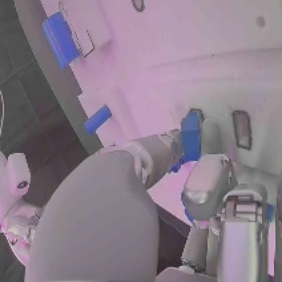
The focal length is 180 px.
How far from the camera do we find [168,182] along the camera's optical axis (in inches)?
10.04

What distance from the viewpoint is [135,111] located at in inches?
8.33

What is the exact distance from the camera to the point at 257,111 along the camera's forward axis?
0.281ft

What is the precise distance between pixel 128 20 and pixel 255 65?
0.327ft

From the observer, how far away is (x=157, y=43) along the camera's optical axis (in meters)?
0.122

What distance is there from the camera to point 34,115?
0.977 m

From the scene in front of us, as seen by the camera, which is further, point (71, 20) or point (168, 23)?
point (71, 20)

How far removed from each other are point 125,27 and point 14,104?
1018 millimetres

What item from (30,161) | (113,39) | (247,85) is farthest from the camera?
(30,161)

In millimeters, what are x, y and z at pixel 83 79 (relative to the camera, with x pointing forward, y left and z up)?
(294, 97, 83)

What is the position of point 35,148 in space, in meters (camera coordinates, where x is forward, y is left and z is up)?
(1.009, 0.637, -0.021)

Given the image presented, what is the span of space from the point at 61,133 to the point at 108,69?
1.030 m

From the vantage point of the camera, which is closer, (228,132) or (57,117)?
(228,132)

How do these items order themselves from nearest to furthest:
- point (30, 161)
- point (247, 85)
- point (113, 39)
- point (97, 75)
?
point (247, 85)
point (113, 39)
point (97, 75)
point (30, 161)

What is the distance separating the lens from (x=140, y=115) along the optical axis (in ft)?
0.671

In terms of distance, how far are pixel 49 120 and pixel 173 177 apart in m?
1.030

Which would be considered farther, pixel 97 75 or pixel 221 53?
pixel 97 75

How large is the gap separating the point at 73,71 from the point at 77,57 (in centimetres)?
5.1

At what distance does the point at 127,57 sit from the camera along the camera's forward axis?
16.8cm

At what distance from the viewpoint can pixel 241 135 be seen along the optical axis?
0.337ft

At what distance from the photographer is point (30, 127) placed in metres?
0.970

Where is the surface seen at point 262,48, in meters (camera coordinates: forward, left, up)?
(0.068, -0.054, 0.036)

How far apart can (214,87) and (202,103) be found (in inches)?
0.62
